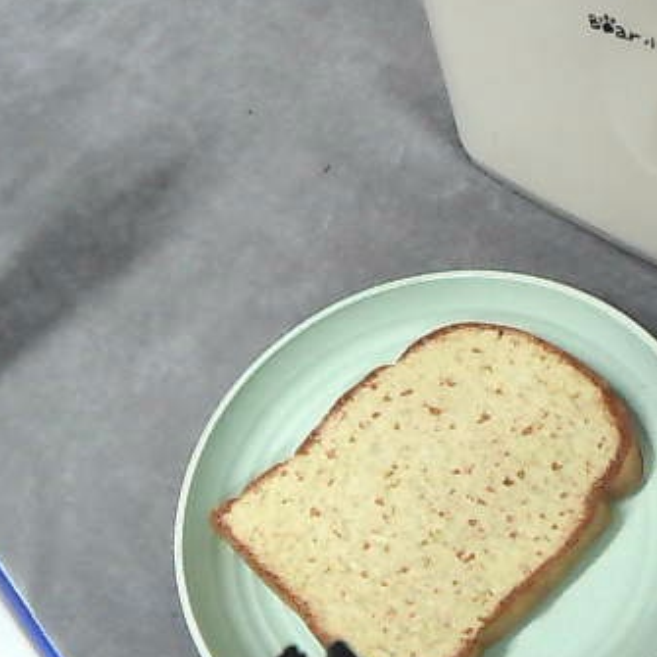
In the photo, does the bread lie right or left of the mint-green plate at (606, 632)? left
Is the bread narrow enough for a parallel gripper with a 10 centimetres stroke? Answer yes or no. no
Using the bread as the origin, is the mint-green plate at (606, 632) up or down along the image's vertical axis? down
